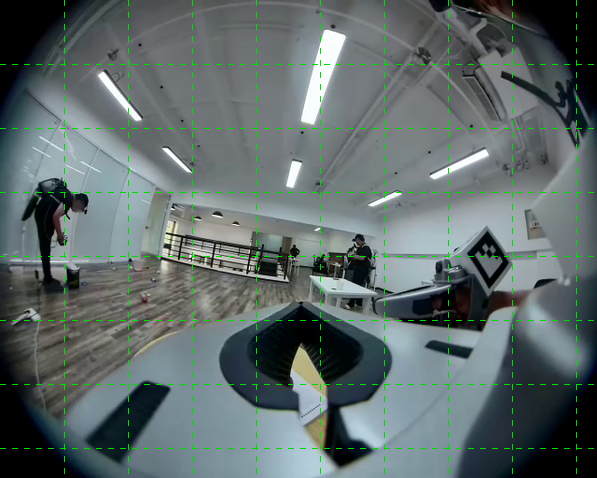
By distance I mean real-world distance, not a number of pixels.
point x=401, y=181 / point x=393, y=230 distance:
2.1 m
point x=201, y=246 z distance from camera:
4.6 m
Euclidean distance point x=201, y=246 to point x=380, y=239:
7.0 m
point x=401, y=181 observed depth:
3.3 m
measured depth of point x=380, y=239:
5.4 m
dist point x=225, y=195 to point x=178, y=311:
4.0 m
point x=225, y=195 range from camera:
4.5 m
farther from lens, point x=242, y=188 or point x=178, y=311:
point x=242, y=188
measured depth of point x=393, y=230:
4.8 m
